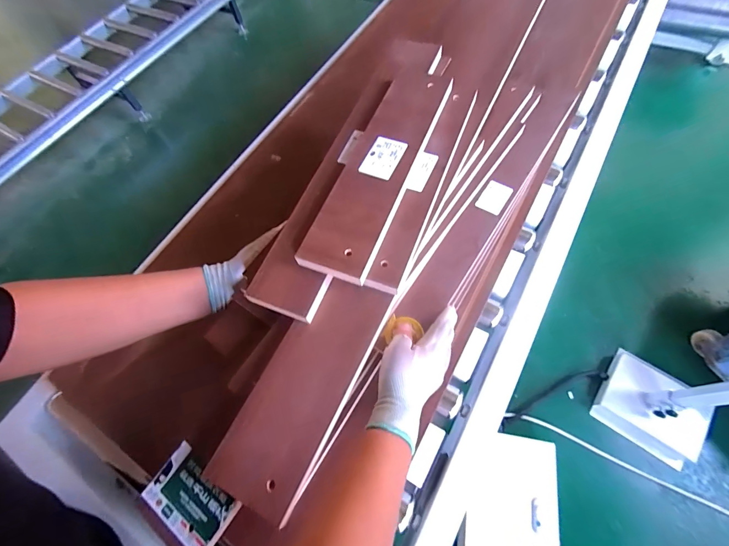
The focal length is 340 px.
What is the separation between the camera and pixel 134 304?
394 mm

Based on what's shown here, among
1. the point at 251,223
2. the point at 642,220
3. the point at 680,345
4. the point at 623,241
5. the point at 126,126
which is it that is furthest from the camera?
the point at 126,126

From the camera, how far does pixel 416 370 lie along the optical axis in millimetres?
401

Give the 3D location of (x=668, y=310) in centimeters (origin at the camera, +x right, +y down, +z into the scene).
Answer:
(135.5, 16.8, 149.7)

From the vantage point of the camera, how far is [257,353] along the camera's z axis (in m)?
0.376

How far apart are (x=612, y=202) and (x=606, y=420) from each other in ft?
4.176

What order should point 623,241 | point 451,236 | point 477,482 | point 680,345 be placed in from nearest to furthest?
point 451,236 < point 477,482 < point 680,345 < point 623,241

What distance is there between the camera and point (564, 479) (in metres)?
1.189

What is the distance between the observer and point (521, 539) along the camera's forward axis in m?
1.000

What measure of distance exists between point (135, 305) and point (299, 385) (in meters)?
0.223

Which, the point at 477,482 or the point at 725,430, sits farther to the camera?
the point at 725,430

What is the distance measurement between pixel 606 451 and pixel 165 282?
1.475 metres

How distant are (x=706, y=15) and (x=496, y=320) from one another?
2.494 meters

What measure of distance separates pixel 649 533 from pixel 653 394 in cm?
45.1

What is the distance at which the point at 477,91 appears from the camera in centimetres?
48.1

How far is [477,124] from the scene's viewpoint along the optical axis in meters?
0.476

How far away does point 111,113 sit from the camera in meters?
2.162

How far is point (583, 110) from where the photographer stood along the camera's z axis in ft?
2.415

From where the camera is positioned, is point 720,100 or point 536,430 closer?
point 536,430

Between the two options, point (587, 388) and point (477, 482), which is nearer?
point (477, 482)

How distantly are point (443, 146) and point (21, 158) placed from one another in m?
2.407

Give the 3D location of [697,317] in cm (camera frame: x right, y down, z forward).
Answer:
(144.7, 19.3, 146.1)

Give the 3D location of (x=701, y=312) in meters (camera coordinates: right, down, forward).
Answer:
(1.457, 0.170, 1.454)
